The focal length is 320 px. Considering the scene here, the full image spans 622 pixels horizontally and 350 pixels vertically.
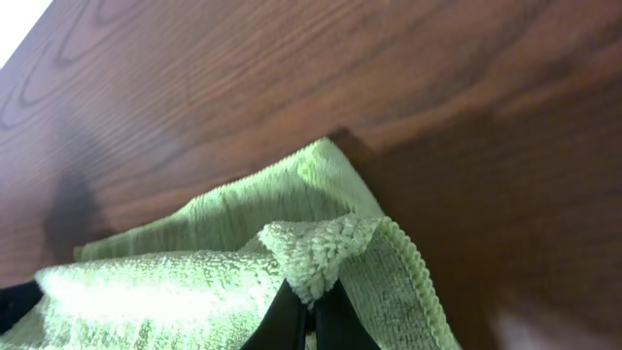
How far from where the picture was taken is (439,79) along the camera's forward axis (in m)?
0.13

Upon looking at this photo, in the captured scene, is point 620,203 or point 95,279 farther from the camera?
point 95,279

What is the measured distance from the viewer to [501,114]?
115mm

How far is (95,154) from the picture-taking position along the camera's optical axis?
11.15 inches

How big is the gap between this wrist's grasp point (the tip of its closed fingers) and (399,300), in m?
0.04

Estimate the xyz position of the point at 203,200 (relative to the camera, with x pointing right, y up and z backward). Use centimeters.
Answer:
(-6.4, -1.7, -19.2)

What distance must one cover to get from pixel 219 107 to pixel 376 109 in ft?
0.35

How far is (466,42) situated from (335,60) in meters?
0.06

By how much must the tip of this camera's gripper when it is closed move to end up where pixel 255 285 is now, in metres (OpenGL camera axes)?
(-0.024, -0.015, -0.047)

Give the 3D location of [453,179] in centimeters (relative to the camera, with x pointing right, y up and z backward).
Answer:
(5.6, -0.2, -12.2)

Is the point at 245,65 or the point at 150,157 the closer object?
the point at 245,65

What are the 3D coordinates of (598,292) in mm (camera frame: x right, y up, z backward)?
(89, -36, -96)

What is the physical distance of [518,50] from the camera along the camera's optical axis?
0.377 ft

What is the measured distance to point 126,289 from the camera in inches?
7.33

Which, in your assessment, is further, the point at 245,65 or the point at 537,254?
the point at 245,65

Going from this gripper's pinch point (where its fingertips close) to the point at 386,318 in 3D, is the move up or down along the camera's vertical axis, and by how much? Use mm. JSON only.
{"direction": "down", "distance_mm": 19}

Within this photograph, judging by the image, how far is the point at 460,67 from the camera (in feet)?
0.41

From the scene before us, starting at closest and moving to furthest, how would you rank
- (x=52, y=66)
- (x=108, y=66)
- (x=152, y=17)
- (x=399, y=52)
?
(x=399, y=52)
(x=152, y=17)
(x=108, y=66)
(x=52, y=66)

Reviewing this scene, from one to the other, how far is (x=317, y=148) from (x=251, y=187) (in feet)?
0.15

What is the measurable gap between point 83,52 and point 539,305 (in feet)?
1.38

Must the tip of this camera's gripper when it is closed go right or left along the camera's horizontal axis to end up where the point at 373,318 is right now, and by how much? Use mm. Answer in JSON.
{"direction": "right", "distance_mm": 25}

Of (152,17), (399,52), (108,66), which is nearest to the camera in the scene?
(399,52)

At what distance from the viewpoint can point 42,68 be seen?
0.39 metres

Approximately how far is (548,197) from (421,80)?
64mm

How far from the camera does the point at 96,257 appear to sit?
0.796ft

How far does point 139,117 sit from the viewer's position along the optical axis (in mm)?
251

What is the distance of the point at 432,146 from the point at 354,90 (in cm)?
4.6
